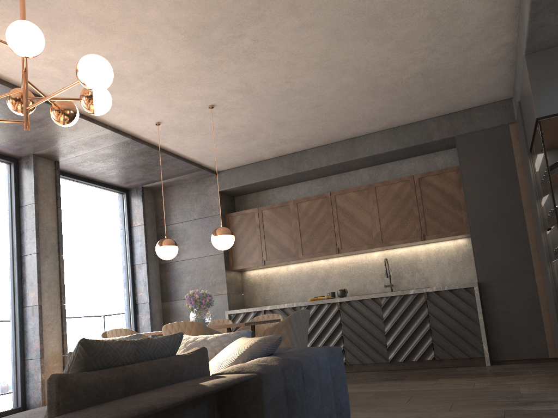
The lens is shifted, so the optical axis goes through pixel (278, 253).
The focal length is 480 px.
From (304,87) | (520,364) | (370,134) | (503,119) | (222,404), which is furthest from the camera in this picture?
(370,134)

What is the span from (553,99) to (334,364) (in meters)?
2.95

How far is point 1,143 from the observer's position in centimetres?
536

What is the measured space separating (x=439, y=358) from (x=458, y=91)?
306 cm

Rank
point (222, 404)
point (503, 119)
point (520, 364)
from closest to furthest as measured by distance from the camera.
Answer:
point (222, 404), point (520, 364), point (503, 119)

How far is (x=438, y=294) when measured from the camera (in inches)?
226

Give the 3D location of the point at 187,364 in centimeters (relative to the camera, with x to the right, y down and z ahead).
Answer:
(-36, 44, 189)

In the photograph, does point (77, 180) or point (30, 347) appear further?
point (77, 180)

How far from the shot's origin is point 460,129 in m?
5.87

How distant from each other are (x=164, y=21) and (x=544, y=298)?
187 inches

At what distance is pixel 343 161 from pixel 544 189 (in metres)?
2.74

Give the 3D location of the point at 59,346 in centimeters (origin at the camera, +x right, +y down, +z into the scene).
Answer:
(-260, 111, 569)

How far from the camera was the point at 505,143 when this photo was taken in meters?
5.63

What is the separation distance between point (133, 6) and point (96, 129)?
2119 millimetres

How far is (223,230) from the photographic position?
480 centimetres

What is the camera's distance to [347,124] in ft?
19.5

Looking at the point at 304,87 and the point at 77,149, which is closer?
the point at 304,87

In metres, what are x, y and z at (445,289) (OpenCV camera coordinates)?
(1.97, 0.44, 5.69)

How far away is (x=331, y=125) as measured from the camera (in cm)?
593

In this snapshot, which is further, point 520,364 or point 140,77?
point 520,364

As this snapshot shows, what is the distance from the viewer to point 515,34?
4275 mm

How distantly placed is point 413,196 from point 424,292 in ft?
4.11

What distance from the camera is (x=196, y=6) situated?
347cm
